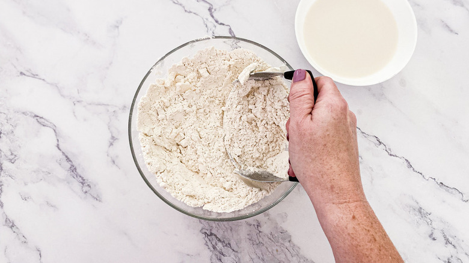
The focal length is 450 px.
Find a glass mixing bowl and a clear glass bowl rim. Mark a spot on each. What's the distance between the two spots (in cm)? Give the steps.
Glass mixing bowl: pixel (163, 72), depth ≈ 63.9 cm
Clear glass bowl rim: pixel (135, 157), depth ≈ 61.6 cm
Gap in the image plane ≈ 12.3 cm
Depth gap = 63.9 - 61.6 = 2.3 cm
Straight-line distance = √(gap in the image plane² + depth gap²) = √(12.3² + 2.3²) = 12.5 cm
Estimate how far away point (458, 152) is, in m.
0.727
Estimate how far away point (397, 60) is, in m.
0.706
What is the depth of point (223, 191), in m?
0.632
